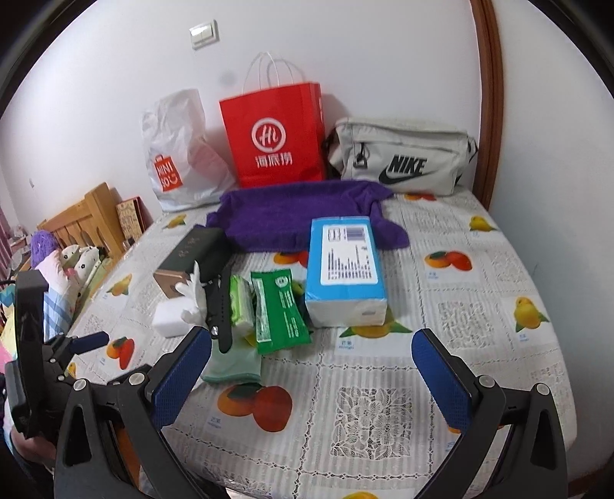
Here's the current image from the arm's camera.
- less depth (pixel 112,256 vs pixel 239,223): pixel 239,223
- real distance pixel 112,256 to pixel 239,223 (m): 0.934
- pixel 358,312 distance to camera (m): 0.258
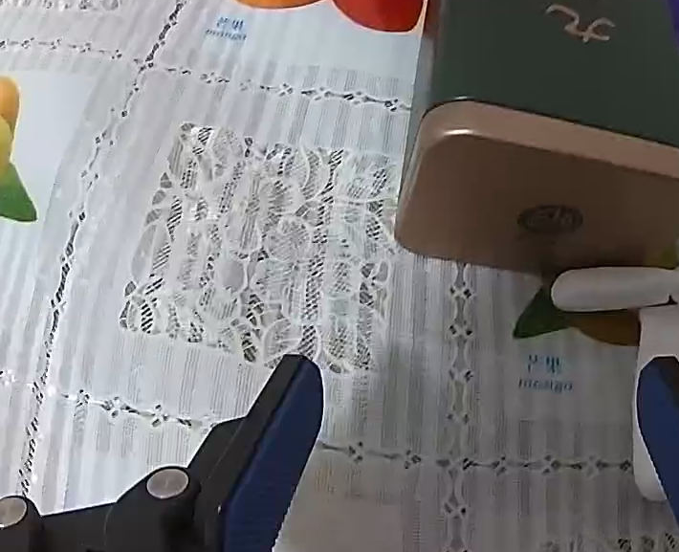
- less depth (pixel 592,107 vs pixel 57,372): pixel 592,107
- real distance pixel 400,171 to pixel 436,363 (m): 0.066
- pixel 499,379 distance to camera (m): 0.165
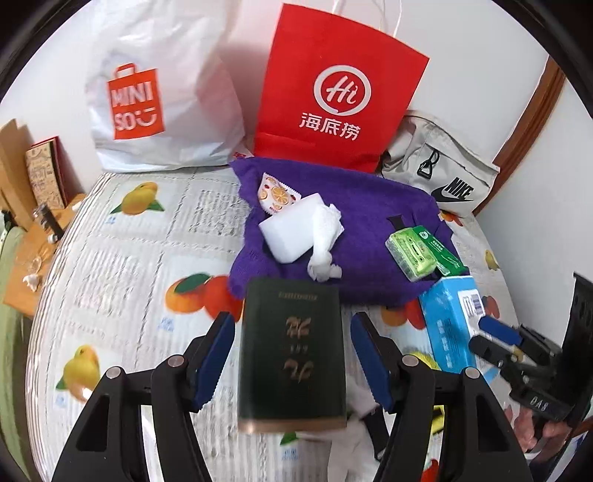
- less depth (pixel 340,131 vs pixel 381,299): pixel 381,299
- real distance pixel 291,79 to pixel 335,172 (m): 0.165
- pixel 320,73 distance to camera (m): 0.239
